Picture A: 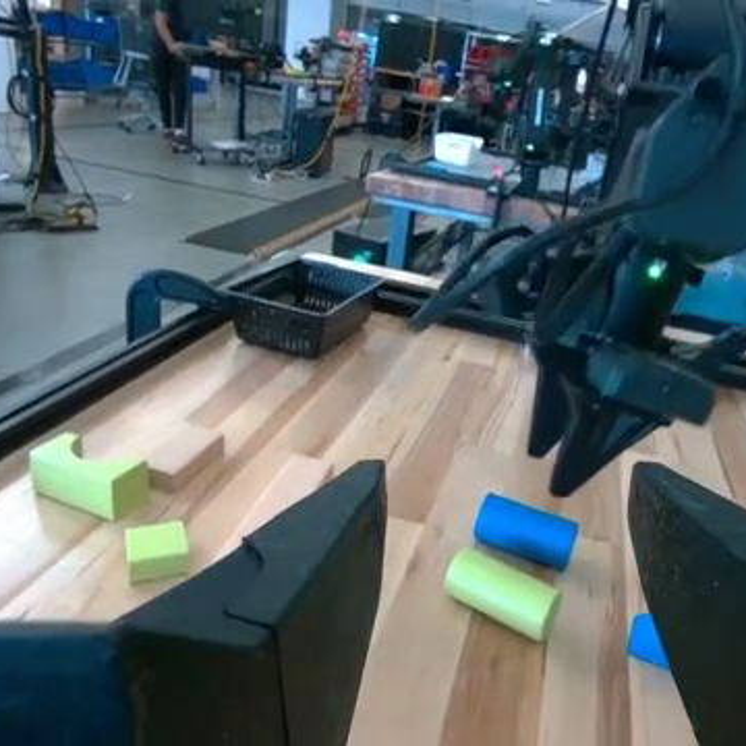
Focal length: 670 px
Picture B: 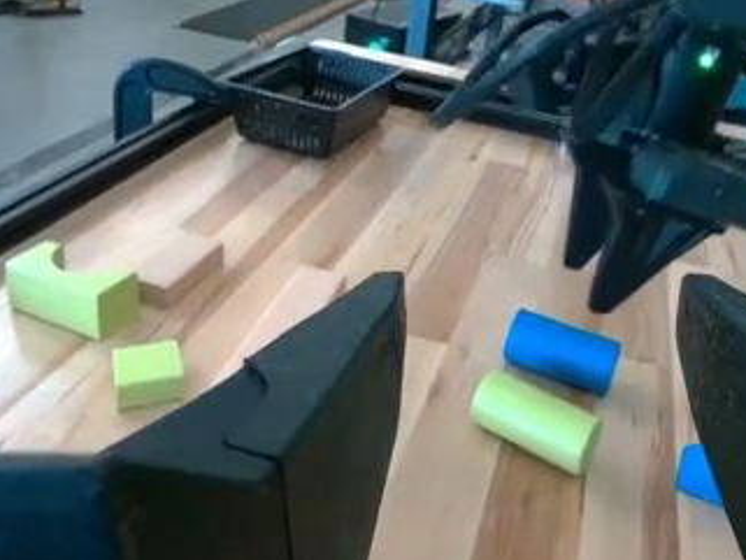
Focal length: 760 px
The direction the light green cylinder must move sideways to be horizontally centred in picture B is left.
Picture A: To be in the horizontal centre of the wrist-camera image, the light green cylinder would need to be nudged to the left.
